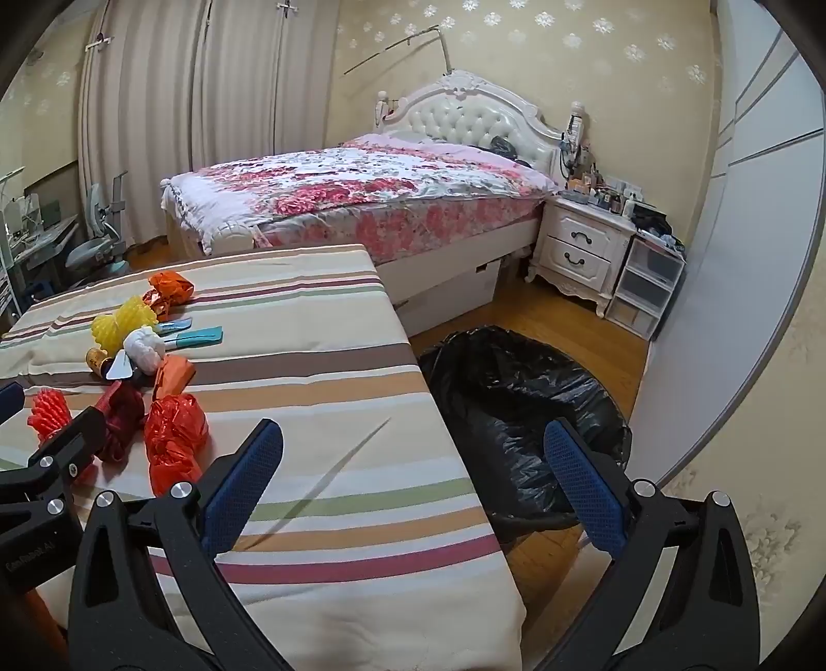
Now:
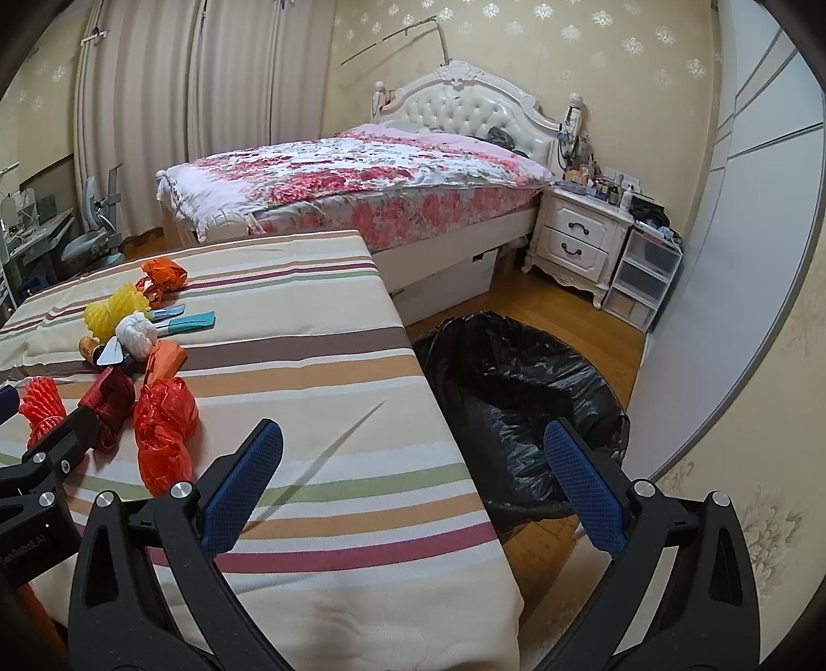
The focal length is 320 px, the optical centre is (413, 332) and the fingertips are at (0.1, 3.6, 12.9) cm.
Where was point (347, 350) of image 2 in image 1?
[354, 366]
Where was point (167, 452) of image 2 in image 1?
[179, 468]
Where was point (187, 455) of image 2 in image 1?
[198, 470]
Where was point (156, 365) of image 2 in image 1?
[164, 379]
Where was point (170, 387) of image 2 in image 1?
[181, 404]
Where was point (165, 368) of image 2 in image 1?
[174, 383]
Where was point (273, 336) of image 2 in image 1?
[280, 352]
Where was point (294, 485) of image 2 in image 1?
[303, 499]
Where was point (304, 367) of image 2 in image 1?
[312, 383]
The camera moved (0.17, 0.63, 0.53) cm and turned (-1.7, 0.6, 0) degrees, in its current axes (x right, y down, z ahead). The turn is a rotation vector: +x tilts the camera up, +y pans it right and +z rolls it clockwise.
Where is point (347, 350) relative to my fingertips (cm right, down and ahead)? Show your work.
Match in image 1: (354, 366)
Lens distortion: small
With the camera's turn undone = (354, 366) rotated by (1.7, -0.6, 0) degrees = (351, 356)
Shift in y = 356 - 350 = 6 px, too small to triangulate
Depth ≈ 25.3 cm
Right of the camera = (x - centre x) * depth / focal length = (347 - 413) * 25.3 / 320 = -5.2 cm
Down from the camera = (y - centre y) * depth / focal length = (350 - 332) * 25.3 / 320 = 1.4 cm
Offset = (right, down, depth) - fingertips = (-5.2, 1.4, 25.3) - (0.1, 3.6, 12.9) = (-5.3, -2.2, 12.4) cm
If I closed now, would that point be between the fingertips? no
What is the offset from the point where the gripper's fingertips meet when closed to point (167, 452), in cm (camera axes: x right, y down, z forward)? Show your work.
Match in image 1: (179, 468)
Lens distortion: too large to triangulate
Depth ≈ 12.5 cm
Right of the camera ≈ -13.3 cm
Down from the camera ≈ 6.5 cm
Offset = (right, down, depth) - fingertips = (-13.3, 6.5, 12.5) - (0.1, 3.6, 12.9) = (-13.4, 2.9, -0.4) cm
If I closed now, would that point be between the fingertips? no
